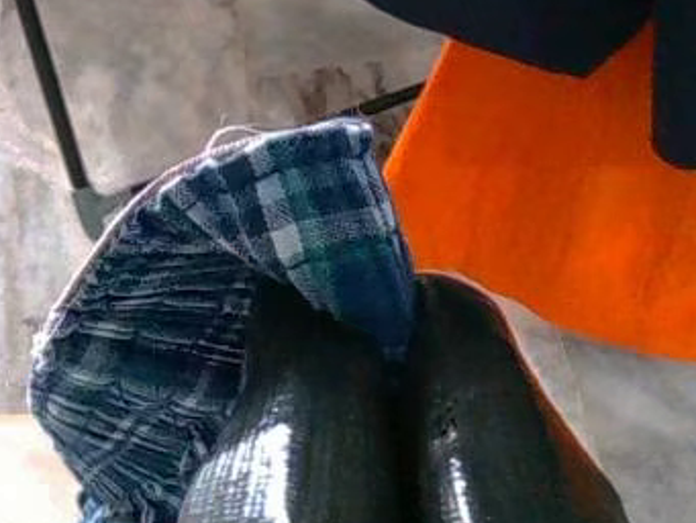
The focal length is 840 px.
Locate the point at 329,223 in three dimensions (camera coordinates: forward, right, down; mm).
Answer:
(73, -2, -3)

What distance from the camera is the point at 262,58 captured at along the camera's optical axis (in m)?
1.04

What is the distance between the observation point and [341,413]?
0.07 metres

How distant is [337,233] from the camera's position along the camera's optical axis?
73 millimetres

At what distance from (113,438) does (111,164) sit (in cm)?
83.8

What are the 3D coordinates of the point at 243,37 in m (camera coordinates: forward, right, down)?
(1.051, -0.136, -0.289)

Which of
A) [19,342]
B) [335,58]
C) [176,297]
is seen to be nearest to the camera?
[176,297]

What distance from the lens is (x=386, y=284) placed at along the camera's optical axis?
0.245ft

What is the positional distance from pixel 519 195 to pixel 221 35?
0.54 meters

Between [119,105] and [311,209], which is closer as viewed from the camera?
[311,209]

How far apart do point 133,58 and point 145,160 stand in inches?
6.36

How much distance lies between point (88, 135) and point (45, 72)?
0.19 meters

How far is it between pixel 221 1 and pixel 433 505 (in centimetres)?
109.7

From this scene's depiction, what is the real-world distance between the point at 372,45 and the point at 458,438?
1.06 metres

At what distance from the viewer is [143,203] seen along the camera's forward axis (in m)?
0.08

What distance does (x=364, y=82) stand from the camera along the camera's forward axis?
104.5 centimetres

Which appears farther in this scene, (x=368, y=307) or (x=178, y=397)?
(x=178, y=397)

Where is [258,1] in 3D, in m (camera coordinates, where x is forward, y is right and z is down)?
(1.093, -0.122, -0.351)

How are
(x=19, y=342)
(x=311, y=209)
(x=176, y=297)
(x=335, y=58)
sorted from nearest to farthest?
(x=311, y=209), (x=176, y=297), (x=19, y=342), (x=335, y=58)

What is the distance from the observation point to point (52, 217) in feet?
2.82

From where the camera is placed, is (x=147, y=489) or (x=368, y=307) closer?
(x=368, y=307)

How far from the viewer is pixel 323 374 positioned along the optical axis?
0.225 ft

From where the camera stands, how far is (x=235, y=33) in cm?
105.0
